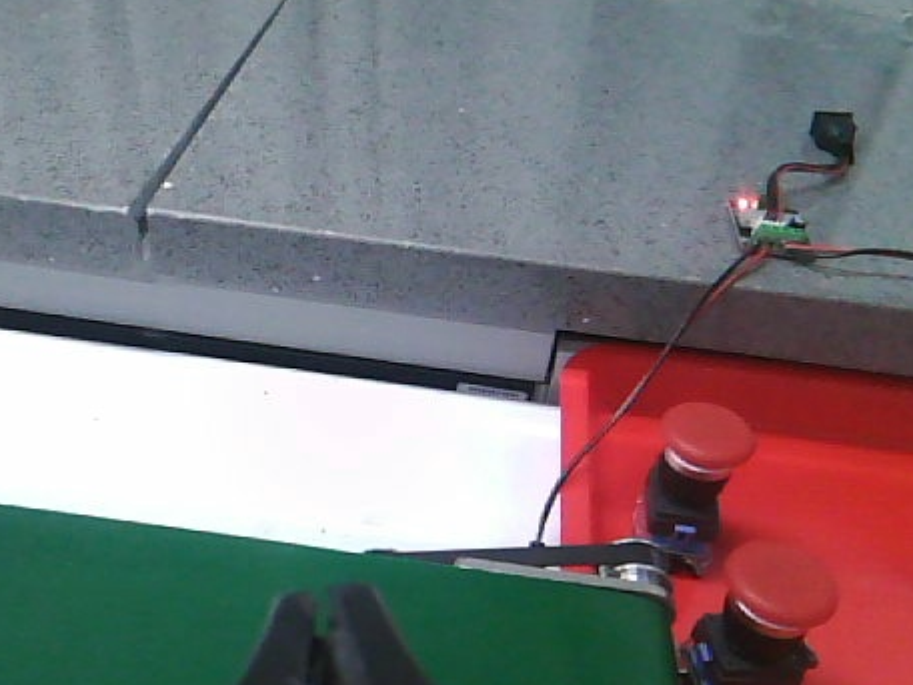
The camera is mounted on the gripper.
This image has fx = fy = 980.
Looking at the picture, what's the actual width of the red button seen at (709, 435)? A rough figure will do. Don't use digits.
Four centimetres.
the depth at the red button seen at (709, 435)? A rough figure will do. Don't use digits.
Forty-one centimetres.
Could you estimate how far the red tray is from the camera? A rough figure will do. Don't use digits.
Fifty centimetres.
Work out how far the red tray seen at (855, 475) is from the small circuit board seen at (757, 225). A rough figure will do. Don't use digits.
Fourteen centimetres.
